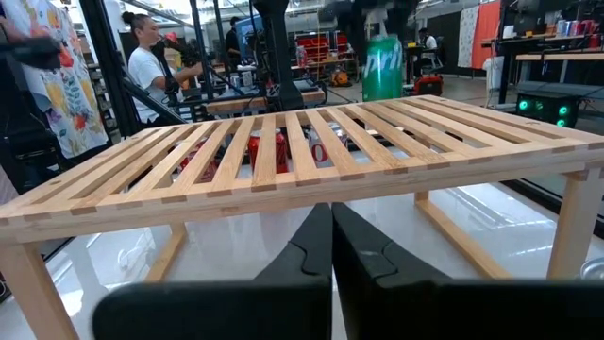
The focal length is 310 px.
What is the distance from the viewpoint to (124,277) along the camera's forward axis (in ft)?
1.281

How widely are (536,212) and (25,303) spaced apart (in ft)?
1.785

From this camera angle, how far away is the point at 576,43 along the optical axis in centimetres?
305.6

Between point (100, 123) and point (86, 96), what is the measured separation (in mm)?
297

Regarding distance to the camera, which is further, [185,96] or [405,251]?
[185,96]

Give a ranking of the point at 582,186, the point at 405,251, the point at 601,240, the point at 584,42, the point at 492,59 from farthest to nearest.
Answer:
the point at 492,59
the point at 584,42
the point at 601,240
the point at 582,186
the point at 405,251

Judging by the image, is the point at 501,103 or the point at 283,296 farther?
the point at 501,103

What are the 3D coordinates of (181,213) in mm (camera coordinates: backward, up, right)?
(-171, -26, -66)

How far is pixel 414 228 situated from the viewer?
16.66 inches

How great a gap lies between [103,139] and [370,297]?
12.498ft

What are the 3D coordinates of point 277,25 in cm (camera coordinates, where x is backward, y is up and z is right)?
(-66.9, 31.1, -4.8)

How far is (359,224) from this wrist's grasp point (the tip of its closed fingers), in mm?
22

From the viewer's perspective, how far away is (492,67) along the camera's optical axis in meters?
4.207

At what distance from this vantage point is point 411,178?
0.182 meters

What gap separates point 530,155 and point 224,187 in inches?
7.36

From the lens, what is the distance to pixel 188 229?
501mm

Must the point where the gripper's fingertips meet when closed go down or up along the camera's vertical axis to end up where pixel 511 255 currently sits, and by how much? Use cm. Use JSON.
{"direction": "down", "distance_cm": 8.0}

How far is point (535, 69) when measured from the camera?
3.529 m

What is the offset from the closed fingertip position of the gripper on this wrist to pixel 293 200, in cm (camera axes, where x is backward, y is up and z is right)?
(-6.8, 0.0, -1.4)

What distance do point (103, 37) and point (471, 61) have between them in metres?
5.725

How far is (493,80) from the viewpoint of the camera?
4279 millimetres

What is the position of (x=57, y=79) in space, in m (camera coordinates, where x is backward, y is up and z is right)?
(-2.660, 0.775, -2.127)

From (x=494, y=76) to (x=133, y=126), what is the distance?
15.990ft

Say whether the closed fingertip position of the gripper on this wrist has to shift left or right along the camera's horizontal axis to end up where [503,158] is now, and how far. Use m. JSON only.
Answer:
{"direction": "right", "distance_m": 0.114}

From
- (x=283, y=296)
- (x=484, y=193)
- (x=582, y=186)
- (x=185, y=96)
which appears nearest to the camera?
(x=283, y=296)

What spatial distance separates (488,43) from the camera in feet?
14.894

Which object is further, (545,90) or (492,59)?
(492,59)
